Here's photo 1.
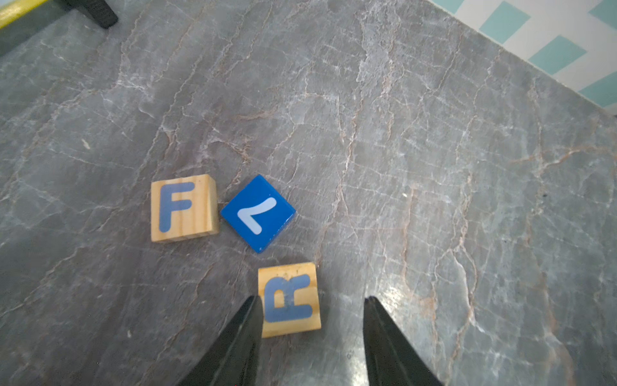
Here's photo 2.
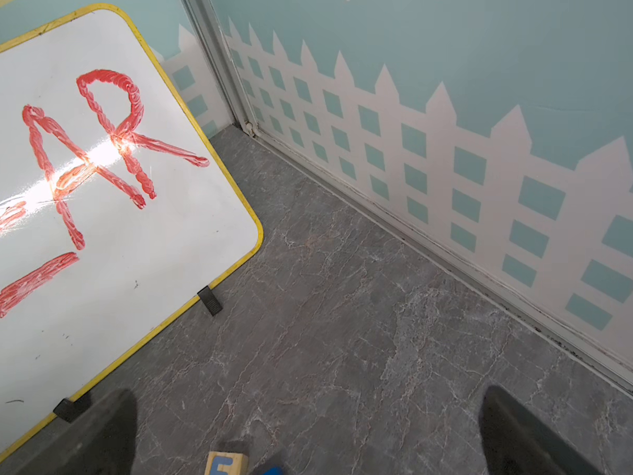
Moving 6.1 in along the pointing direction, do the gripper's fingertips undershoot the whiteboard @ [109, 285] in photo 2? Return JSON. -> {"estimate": true}
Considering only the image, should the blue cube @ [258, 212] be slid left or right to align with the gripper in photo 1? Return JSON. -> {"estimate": "right"}
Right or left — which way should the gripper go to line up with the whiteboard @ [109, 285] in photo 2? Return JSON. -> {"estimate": "left"}
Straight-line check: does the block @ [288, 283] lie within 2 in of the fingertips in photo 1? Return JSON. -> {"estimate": true}
